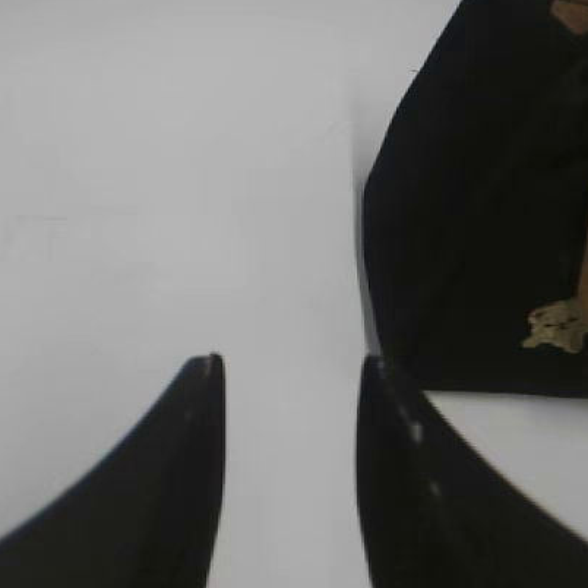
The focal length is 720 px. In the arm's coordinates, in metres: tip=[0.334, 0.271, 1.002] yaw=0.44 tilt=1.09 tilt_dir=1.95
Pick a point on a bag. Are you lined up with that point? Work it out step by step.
Bag: at (498, 208)
Where the gripper would land if lowered straight down: below the picture
Error right in the picture ≈ 0.111 m
Error up in the picture ≈ 0.168 m
Picture right, in the arm's axes = (cos(yaw), sin(yaw)) = (cos(0.44), sin(0.44)) = (0.905, 0.426)
Picture up, in the arm's axes = (-sin(yaw), cos(yaw)) = (-0.426, 0.905)
Move = error right × picture right + error up × picture up = 0.111 × (0.905, 0.426) + 0.168 × (-0.426, 0.905) = (0.029, 0.199) m
Goal = tip + move = (0.334, 0.271) + (0.029, 0.199) = (0.363, 0.470) m
Length of the move = √(0.029² + 0.199²) = 0.201 m
Lined up (within 0.02 m)? 0.201 ≥ 0.02, so no
